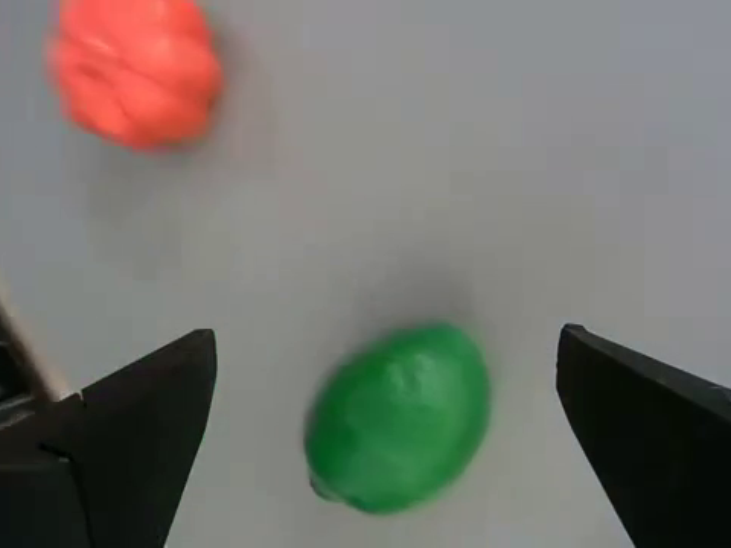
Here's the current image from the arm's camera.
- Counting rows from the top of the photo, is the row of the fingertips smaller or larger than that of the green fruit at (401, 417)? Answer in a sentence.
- The row number is smaller for the fingertips.
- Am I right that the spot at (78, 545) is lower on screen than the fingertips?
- Yes.
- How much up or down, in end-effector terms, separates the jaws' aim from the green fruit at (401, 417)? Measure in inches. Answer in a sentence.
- I'd say 2.5in down.
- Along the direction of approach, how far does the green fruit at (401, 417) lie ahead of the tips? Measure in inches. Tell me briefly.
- 2.4in ahead.
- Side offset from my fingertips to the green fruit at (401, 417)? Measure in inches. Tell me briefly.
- From here, 0.4in to the right.
